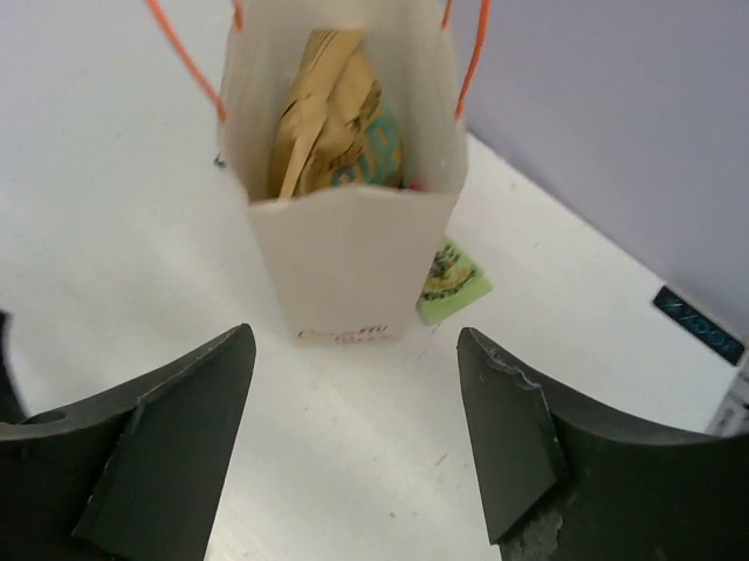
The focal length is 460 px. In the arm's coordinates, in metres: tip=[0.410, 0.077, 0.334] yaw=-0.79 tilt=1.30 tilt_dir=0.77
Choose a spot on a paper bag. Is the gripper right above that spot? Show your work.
Paper bag: pixel (349, 250)
Spot straight below the gripper: (347, 436)
Gap right in the image ≈ -0.003 m
Gap up in the image ≈ 0.090 m
Image right, in the arm's axes = (cos(yaw), sin(yaw)) = (cos(-0.79), sin(-0.79)) = (0.704, -0.710)
Image up, in the arm's axes = (-sin(yaw), cos(yaw)) = (0.710, 0.704)
Move = gap right × image right + gap up × image up = -0.003 × (0.704, -0.710) + 0.090 × (0.710, 0.704) = (0.062, 0.065) m
Target = tip + move = (0.410, 0.077) + (0.062, 0.065) = (0.472, 0.142) m
Length of the move = √(0.062² + 0.065²) = 0.090 m
Lined up (within 0.02 m)? 0.090 ≥ 0.02, so no
